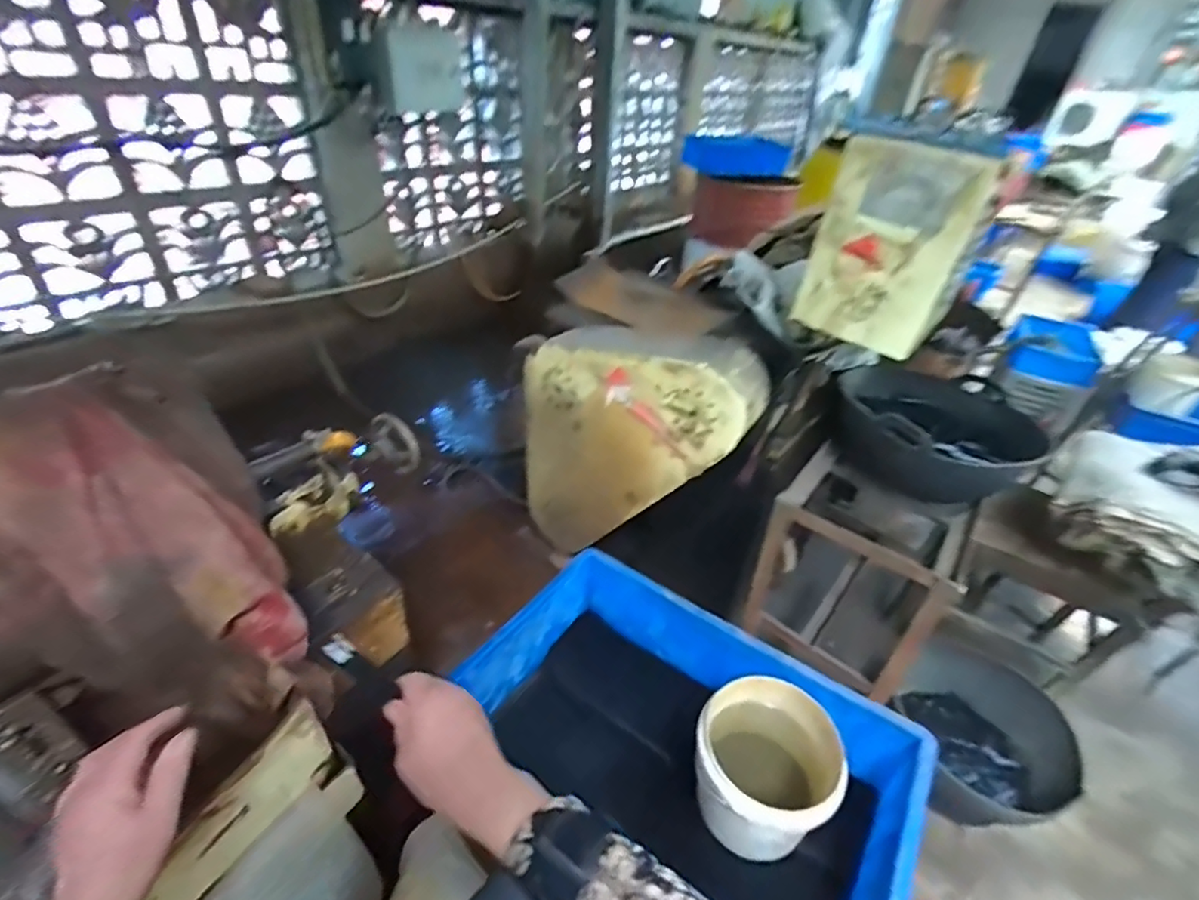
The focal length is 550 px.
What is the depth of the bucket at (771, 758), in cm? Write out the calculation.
Endpoints: (768, 676), (768, 862)
Physical size ≈ 22.5 cm
Size in pixels = 862 - 676 = 186 px
Distance from the camera = focal length * physical size / size in pixels = 550 * 22.5 / 186 = 66.5 cm
